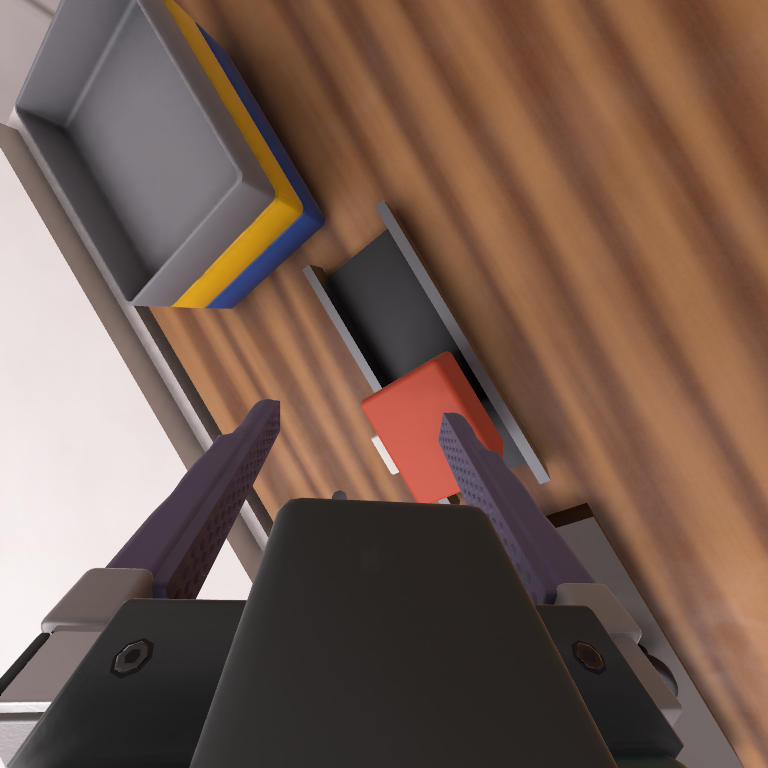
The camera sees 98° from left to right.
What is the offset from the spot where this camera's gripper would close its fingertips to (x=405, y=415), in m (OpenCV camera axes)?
(0.024, 0.001, 0.036)

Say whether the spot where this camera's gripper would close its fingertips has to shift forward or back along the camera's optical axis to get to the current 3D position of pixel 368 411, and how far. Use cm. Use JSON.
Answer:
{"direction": "forward", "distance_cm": 4.4}

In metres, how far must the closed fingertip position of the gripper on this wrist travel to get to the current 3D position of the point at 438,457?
0.062

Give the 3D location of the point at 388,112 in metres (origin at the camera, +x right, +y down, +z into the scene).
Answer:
(0.004, -0.212, 0.257)

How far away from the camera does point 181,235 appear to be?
10.18 inches

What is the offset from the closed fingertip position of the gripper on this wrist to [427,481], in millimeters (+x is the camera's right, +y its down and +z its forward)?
(38, 42, 39)

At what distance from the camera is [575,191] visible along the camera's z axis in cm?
22.6

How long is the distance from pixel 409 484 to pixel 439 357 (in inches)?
3.28

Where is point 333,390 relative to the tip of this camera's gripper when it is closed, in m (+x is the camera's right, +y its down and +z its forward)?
(-0.038, -0.013, 0.152)

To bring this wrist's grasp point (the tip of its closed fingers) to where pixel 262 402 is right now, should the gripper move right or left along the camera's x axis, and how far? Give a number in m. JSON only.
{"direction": "left", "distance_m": 0.046}

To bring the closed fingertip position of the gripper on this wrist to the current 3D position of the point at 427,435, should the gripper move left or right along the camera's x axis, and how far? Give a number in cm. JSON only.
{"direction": "right", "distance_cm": 3.8}

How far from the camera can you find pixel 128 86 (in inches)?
9.81

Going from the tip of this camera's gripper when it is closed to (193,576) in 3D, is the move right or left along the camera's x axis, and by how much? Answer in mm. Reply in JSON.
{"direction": "left", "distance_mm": 35}

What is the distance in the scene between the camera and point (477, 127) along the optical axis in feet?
0.781

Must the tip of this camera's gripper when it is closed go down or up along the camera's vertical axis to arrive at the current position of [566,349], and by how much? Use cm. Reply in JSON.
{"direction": "up", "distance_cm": 4.5}

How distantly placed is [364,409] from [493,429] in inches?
3.56

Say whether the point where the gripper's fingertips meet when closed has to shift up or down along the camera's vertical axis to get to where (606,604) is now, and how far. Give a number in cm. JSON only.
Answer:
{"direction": "down", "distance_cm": 2.9}

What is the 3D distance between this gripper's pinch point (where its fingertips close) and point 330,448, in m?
0.178

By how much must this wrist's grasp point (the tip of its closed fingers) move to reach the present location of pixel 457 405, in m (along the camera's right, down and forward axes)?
(0.054, -0.006, 0.024)

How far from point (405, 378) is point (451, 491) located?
7.5 cm
